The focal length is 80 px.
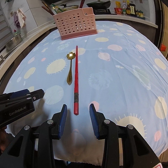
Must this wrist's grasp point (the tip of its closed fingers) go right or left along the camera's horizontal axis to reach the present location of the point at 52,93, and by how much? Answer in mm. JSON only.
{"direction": "left", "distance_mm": 60}

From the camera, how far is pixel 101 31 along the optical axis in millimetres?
354

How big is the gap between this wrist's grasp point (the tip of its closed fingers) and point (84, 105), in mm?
12

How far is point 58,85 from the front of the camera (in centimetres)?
17.0

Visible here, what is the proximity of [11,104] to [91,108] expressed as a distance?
104mm

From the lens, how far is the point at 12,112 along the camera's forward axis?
6.0cm

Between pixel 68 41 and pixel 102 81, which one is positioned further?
pixel 68 41

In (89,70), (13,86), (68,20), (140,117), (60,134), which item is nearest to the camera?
(60,134)

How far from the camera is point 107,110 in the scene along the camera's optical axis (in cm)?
12.0

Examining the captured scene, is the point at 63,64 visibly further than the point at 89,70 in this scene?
Yes

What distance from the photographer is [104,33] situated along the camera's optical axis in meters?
0.321

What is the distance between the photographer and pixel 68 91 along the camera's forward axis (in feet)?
0.510

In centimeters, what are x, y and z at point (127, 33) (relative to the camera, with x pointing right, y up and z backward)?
(23.7, 26.9, -31.4)

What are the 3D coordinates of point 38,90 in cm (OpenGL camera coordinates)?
(-9.1, -1.2, -14.2)

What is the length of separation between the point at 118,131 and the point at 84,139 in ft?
0.185

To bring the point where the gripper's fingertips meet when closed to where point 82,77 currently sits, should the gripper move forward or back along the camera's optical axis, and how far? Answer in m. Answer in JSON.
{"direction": "forward", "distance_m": 0.044}

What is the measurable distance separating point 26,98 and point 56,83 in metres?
0.094

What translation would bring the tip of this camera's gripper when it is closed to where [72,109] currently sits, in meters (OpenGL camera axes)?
(-0.012, -0.003, -0.004)

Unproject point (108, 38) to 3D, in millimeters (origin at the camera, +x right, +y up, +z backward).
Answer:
(102, 185, -279)

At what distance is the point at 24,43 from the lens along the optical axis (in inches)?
15.91

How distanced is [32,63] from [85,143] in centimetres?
31.7

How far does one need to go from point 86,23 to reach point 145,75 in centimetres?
32.0

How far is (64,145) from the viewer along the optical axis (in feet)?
0.309

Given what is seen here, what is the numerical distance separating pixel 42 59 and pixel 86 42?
0.181m

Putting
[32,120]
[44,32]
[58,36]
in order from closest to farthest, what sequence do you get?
1. [32,120]
2. [58,36]
3. [44,32]

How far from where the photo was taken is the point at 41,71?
21.6cm

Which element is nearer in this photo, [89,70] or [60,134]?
[60,134]
